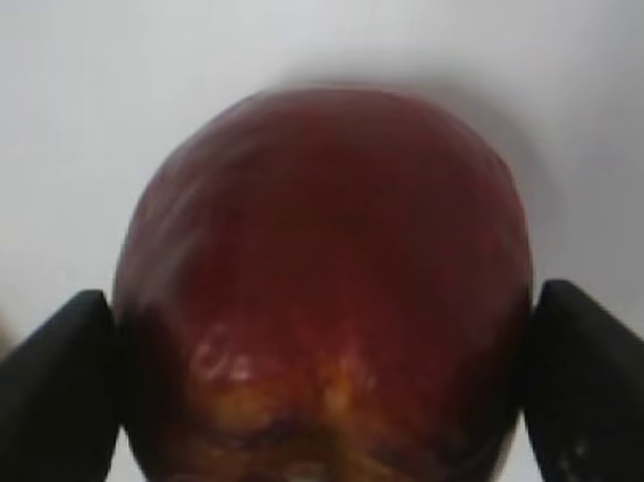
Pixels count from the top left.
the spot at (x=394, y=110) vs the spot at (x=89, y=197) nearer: The spot at (x=394, y=110)
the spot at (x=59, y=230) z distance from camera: 18 centimeters
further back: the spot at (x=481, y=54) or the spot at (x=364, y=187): The spot at (x=481, y=54)
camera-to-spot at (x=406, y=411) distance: 9 centimeters
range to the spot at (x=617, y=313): 17 centimeters
